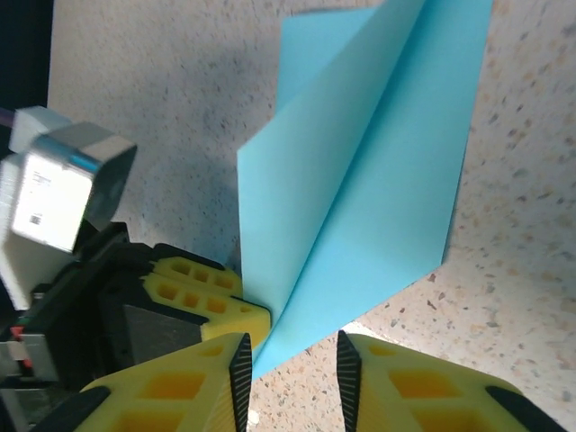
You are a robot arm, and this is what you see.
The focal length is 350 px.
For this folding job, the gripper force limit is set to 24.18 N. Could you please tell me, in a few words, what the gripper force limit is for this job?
24.18 N
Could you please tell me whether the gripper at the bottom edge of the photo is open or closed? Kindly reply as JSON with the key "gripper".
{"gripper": "open"}
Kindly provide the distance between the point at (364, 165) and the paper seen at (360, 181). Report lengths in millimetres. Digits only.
7
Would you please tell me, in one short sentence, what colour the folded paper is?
The folded paper is light blue.
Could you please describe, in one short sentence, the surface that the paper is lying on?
It is lying on a pale surface with brown and grey speckles.
